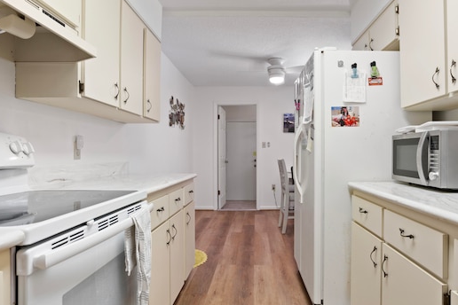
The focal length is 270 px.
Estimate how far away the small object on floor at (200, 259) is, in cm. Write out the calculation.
Endpoints: (195, 249), (195, 267)
True size ≈ 19.3 cm
Size in the image = 267 - 249 = 18 px
Distance = focal length · true size / size in the image = 270 · 19.3 / 18 = 289.5 cm
